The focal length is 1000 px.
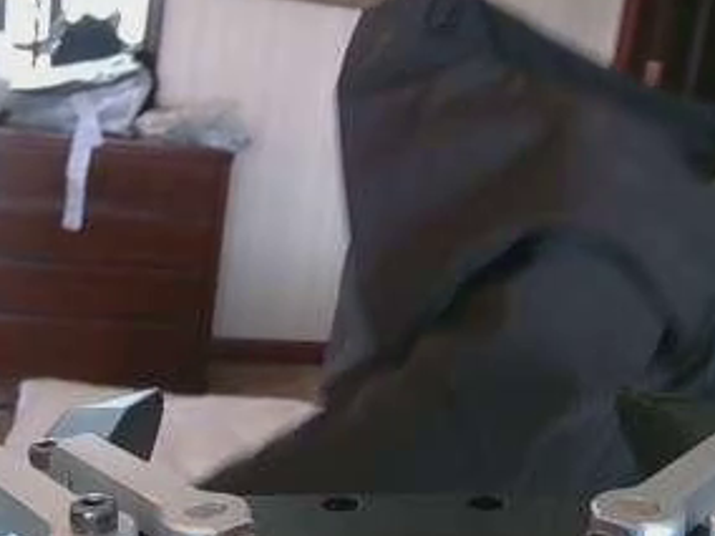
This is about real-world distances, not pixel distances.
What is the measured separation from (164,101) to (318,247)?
2.689 ft

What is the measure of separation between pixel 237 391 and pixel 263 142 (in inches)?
36.23

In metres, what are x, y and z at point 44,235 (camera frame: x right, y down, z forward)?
(-0.980, -0.104, 3.086)

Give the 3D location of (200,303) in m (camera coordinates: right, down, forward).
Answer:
(-0.519, 0.113, 3.290)

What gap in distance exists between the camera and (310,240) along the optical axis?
12.656 ft

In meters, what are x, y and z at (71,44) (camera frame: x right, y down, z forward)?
(-0.981, -0.769, 3.334)

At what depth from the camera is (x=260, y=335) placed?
3892mm

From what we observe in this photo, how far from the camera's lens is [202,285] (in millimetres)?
3276

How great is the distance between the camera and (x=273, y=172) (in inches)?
147.33

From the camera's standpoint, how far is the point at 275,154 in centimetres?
372.8

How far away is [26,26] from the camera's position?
3.290m

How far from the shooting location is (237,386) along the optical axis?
359.8 cm

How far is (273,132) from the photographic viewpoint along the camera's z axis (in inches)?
145.69

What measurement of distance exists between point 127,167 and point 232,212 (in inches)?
27.25

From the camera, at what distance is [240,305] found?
3841mm
